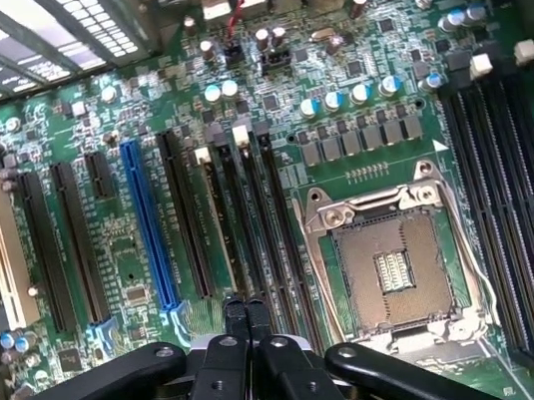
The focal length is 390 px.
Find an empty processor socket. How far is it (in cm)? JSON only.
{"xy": [389, 262], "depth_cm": 20.0}
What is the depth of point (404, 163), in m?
0.199
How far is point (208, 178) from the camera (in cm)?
20.4
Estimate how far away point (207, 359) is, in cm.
10.0
